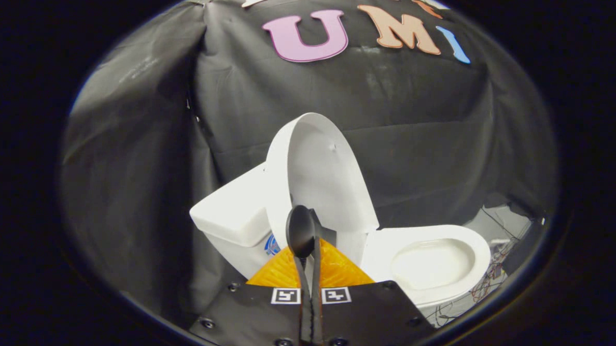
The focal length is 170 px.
**Question:** Taking depth into account, what's the distance between the spot at (336, 80) and the tank near (232, 215)?
**Answer:** 22.3 in.

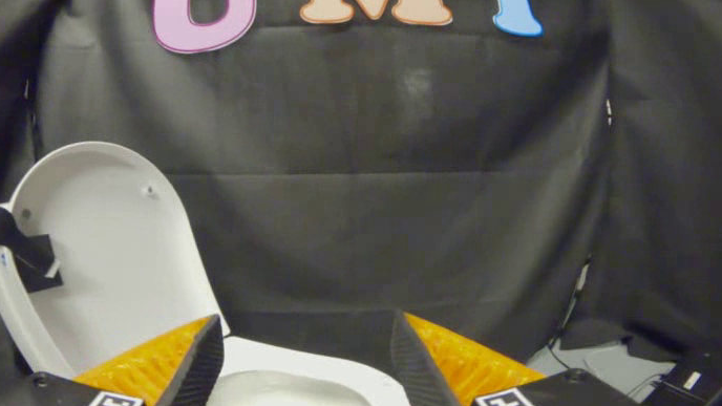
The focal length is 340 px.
**Question:** Taking depth into account, what's the distance between the spot at (172, 306) and the spot at (130, 335)?
**Answer:** 4.4 in.

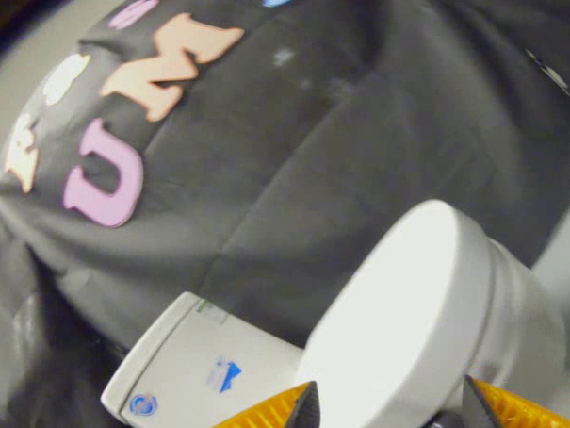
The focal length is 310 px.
**Question:** Taking depth into account, what's the distance between the tank near (189, 369) and the spot at (417, 147)?
**Answer:** 28.4 in.

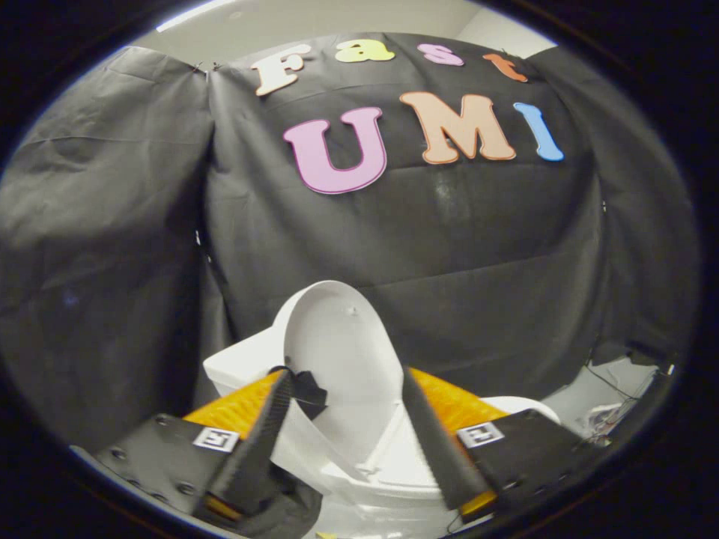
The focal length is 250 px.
**Question:** Taking depth into account, what's the distance between the white tank near (238, 363) and the spot at (434, 148)?
**Answer:** 29.8 in.

